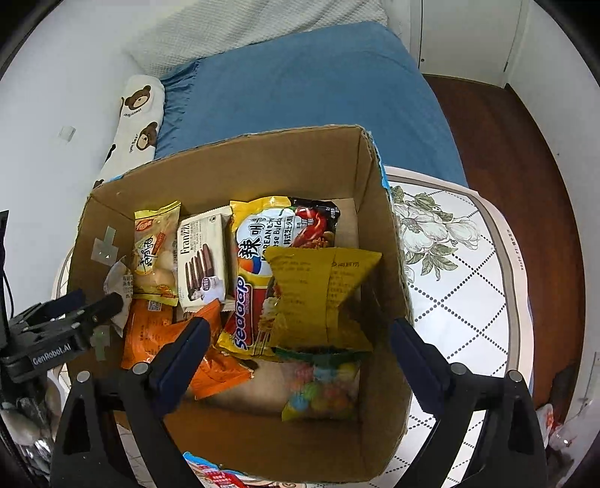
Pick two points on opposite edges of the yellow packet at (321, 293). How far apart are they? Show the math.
Actual span ≈ 7.0 cm
Edge pixels: (321, 346), (322, 248)
Apparent span = √((322 − 321)² + (346 − 248)²) = 98 px
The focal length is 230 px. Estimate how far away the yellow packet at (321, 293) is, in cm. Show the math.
Depth = focal length × actual span ÷ apparent span = 230 × 7.0 ÷ 98 = 16.4 cm
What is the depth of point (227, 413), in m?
0.20
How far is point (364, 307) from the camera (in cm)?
19.5
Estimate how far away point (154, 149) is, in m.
0.84
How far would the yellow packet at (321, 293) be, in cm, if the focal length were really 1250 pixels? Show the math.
Depth = focal length × actual span ÷ apparent span = 1250 × 7.0 ÷ 98 = 89.3 cm
